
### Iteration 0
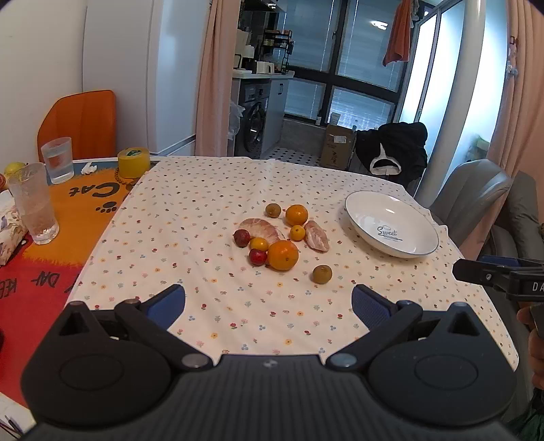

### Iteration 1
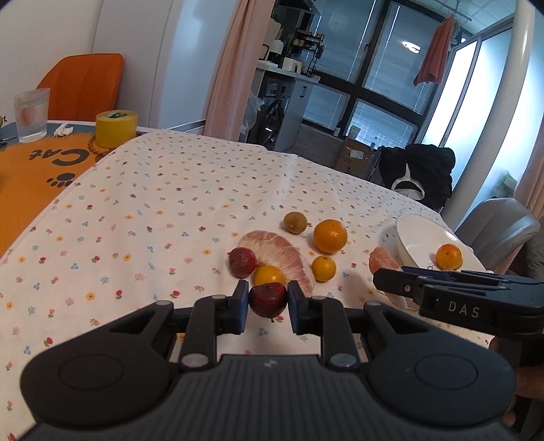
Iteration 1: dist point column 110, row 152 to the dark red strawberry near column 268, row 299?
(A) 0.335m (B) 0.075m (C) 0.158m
A
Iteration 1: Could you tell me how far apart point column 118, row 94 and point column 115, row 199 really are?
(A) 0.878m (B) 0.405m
A
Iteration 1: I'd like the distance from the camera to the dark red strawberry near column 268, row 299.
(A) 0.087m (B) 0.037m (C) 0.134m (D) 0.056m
C
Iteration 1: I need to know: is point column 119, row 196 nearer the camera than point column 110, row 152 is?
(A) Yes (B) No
A
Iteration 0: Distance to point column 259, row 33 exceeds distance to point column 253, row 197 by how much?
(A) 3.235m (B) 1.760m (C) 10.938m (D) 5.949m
B
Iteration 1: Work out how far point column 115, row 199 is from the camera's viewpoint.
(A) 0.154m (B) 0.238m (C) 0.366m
B
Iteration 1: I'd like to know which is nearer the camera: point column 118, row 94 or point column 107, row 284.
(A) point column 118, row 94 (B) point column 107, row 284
B
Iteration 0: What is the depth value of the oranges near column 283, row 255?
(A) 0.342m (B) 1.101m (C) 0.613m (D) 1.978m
A
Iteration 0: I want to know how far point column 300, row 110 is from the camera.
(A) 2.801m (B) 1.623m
A
